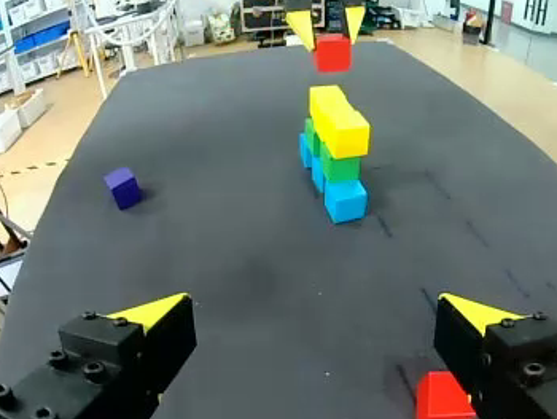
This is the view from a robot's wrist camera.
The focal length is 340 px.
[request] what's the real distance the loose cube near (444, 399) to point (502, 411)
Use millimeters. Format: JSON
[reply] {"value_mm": 123}
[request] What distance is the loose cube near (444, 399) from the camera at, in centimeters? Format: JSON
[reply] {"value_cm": 15.1}
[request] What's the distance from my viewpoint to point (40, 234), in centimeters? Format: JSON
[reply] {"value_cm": 32.1}
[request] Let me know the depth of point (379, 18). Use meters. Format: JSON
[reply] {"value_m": 3.792}
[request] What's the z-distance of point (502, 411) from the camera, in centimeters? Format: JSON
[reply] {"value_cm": 5.3}
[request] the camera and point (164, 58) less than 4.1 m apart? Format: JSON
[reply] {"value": true}
